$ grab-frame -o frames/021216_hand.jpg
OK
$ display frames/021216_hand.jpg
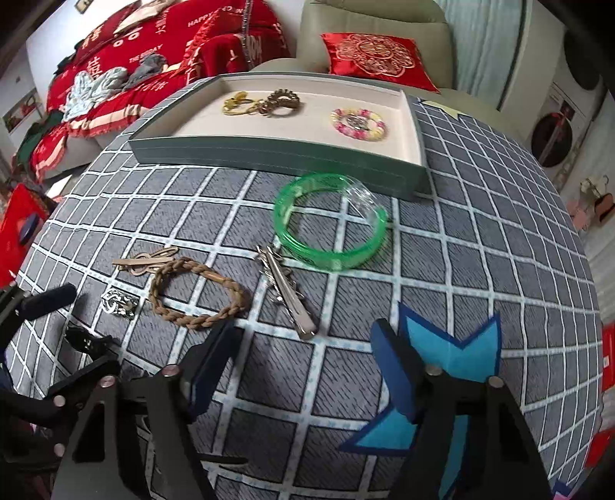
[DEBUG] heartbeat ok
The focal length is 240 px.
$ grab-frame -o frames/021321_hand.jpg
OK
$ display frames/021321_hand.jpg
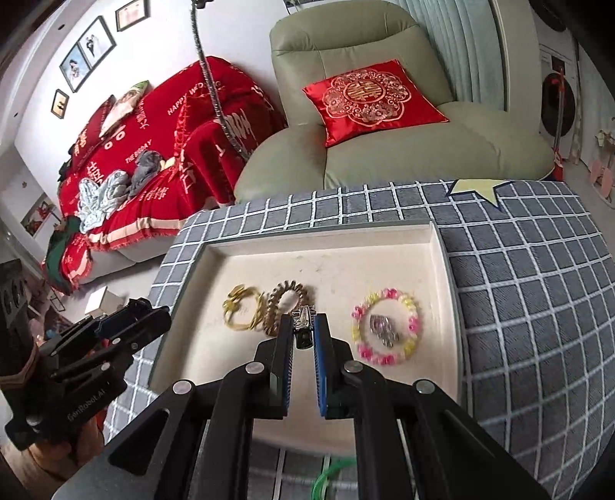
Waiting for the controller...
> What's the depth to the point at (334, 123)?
0.660 m
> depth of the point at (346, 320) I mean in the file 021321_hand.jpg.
0.212 m
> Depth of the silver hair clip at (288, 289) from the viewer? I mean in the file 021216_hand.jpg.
0.127 m
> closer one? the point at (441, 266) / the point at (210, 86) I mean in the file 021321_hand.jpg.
The point at (441, 266)
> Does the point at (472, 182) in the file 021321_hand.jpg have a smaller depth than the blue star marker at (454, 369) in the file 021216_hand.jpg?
No
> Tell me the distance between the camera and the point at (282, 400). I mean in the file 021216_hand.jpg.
0.104 m
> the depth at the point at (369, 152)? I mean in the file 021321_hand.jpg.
0.558 m
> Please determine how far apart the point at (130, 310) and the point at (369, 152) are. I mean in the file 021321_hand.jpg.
0.611 m
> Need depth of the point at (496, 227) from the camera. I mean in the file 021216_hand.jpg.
0.161 m
